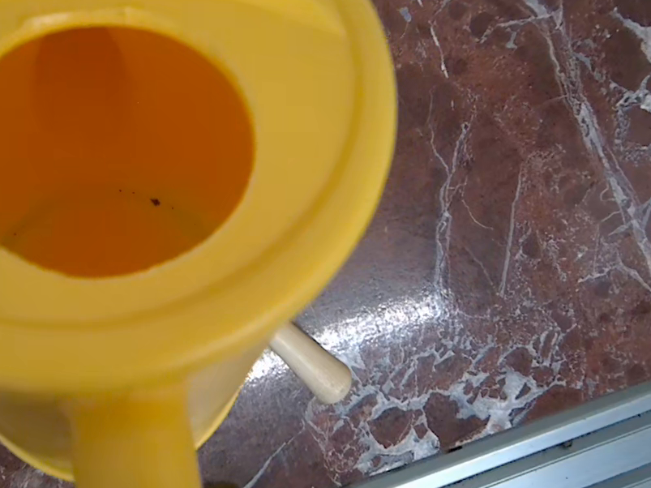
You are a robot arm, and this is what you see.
Find the real distance, not the image one, between point [439, 331] and point [92, 487]. Give it in centimeters.
30.9 cm
Find the real distance, not the image one, between point [340, 421] and point [252, 333]. Give it in centimeters.
28.3 cm
Find the real distance, not the image one, between point [456, 336] and point [437, 27]. Give it in centimeters.
16.5 cm
Tell me if point [92, 487] is farther away than point [340, 421].
No
Range to point [456, 336]? Give it in centimeters.
35.7 cm
Who's closer to the camera, point [439, 331] or point [252, 333]?
Point [252, 333]
Please tell me the depth of point [437, 27] as seen from the camera. Give it in centimeters.
32.9 cm
50 cm: is point [493, 224] farther than that from the camera?
No
